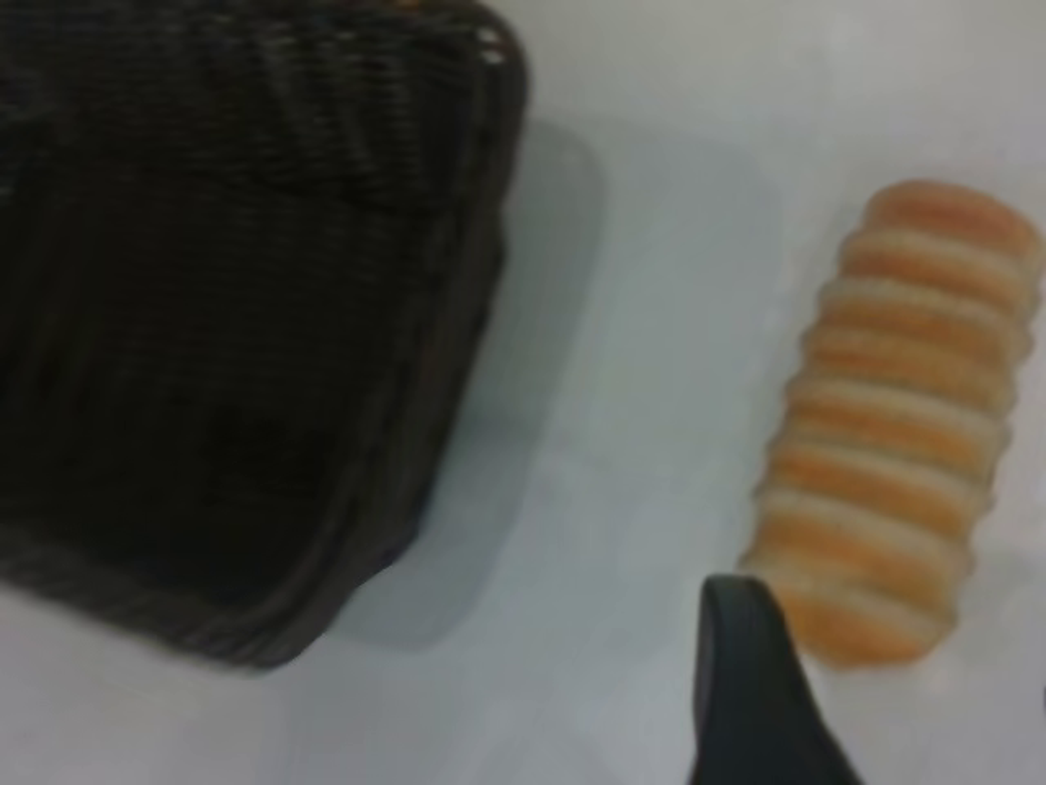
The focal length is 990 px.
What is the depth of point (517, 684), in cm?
33.5
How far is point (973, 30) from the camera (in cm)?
35.3
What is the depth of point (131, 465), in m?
0.385
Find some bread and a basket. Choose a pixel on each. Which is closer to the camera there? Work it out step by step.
Bread: pixel (873, 491), depth ≈ 27.7 cm
Basket: pixel (252, 192), depth ≈ 40.2 cm
Compare the depths: 27.7 < 40.2
Closer: bread
